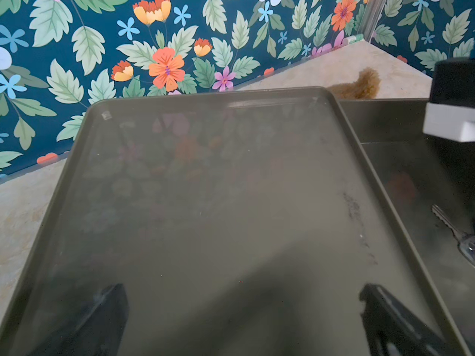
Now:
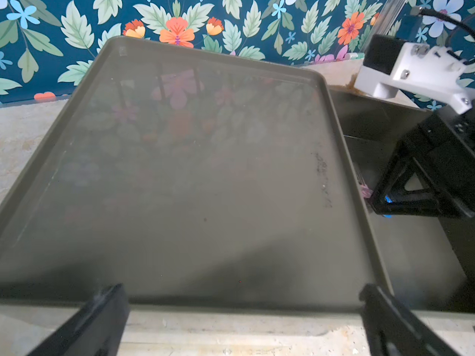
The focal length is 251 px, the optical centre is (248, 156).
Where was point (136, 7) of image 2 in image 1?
[119, 49]
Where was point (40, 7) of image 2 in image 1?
[23, 74]
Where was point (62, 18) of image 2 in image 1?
[47, 79]
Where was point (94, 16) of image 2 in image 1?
[79, 68]
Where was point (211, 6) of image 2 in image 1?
[195, 27]
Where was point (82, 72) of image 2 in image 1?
[78, 126]
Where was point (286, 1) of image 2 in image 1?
[271, 3]
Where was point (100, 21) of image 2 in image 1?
[86, 72]
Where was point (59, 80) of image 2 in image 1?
[58, 138]
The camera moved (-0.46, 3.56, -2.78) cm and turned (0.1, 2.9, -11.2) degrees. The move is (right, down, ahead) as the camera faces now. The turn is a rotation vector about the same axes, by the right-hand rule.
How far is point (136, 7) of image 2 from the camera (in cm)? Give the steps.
Match in image 1: (119, 49)
Lens distortion: small, but non-square pixels can throw off triangulation
Depth ≈ 44.2 cm
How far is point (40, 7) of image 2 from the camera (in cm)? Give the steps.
Match in image 1: (23, 74)
Lens distortion: small, but non-square pixels can throw off triangulation
Depth ≈ 38.3 cm
